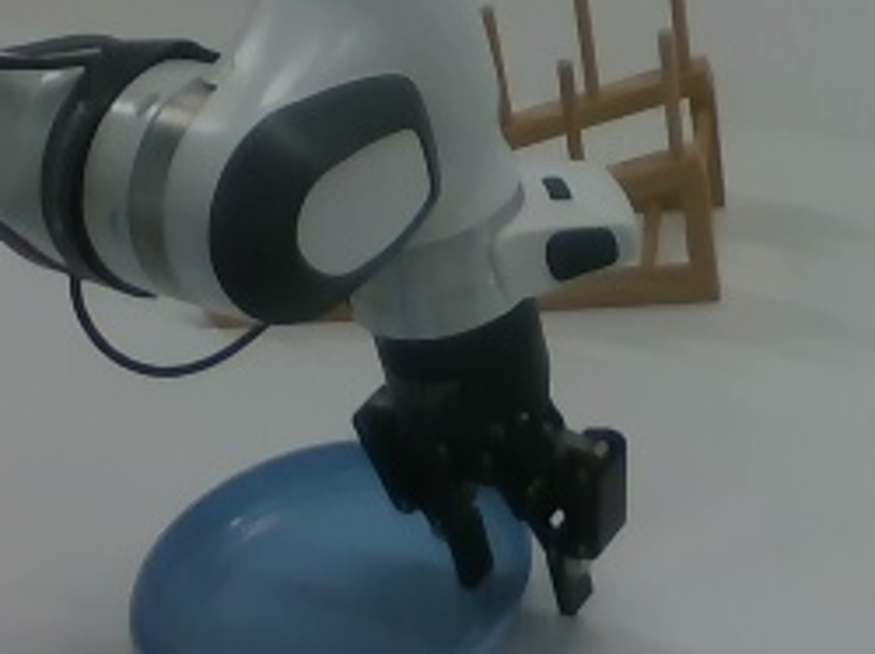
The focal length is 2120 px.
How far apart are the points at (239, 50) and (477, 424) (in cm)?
21.3
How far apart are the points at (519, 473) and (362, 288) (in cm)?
12.6
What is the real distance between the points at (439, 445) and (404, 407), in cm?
3.8
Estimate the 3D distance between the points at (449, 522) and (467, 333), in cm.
13.6
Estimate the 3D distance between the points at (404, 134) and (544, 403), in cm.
18.2
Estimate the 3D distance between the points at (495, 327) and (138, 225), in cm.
18.2
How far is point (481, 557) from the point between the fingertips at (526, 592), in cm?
3.0
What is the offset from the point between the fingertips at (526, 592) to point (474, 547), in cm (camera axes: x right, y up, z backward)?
-2.6, 2.1, -0.8
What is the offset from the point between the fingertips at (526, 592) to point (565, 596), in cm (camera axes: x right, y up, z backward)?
1.8, 0.4, 3.2
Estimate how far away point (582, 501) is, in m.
0.94
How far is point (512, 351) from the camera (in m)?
0.92
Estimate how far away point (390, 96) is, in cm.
81.7
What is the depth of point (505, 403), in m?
0.93
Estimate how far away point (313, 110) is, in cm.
79.5
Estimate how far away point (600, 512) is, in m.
0.94
